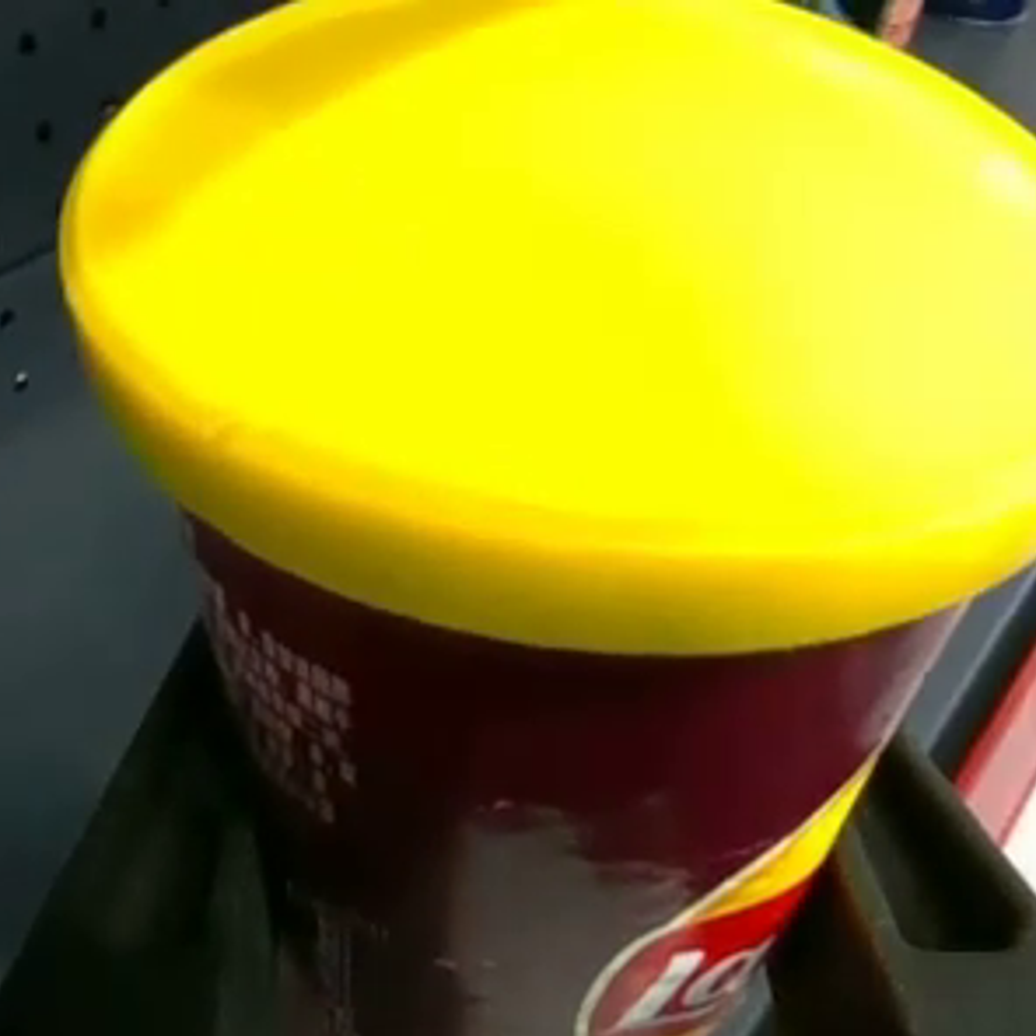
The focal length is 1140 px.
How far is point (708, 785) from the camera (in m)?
0.069
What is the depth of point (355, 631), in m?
0.065
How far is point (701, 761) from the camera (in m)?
0.067
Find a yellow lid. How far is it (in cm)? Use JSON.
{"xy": [617, 334], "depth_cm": 6.3}
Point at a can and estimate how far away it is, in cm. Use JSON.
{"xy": [509, 250], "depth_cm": 6.8}
